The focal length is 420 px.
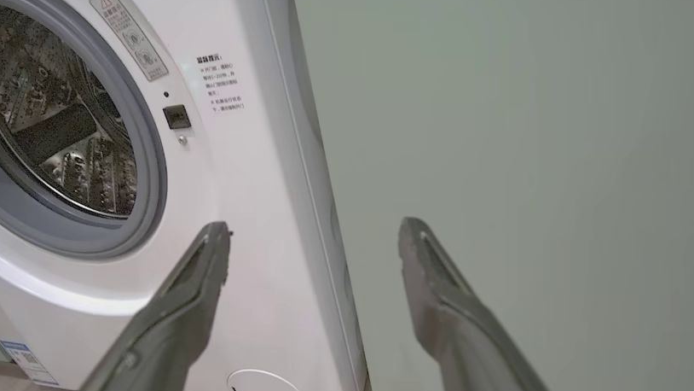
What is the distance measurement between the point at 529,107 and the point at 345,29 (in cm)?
14.6

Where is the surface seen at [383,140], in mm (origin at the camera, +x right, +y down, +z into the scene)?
(29, -44, 341)

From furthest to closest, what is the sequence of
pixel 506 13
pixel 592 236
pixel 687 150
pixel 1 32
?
pixel 1 32
pixel 592 236
pixel 687 150
pixel 506 13

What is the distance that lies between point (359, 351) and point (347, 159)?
1.042 feet

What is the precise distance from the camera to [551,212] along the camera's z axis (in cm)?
35.6

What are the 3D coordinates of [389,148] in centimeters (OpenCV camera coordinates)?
(3.4, -3.8, 34.5)

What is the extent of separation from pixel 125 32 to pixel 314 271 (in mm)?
289

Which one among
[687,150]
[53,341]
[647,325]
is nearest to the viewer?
[687,150]

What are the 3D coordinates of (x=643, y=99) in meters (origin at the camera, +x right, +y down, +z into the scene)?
(0.205, -0.067, 0.298)

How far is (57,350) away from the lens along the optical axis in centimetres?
62.8

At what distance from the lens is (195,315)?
78 millimetres

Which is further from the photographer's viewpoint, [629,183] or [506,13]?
[629,183]

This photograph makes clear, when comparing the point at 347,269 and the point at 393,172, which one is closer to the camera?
the point at 393,172

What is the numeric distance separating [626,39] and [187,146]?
361 mm

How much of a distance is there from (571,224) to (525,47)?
15.7cm

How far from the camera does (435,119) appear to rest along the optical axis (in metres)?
0.326

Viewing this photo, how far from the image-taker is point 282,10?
311 millimetres

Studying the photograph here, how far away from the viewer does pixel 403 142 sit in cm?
34.0

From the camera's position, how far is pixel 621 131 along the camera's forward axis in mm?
312

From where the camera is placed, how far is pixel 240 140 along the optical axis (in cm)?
35.6

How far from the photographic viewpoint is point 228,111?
1.123ft

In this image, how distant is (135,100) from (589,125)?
384mm
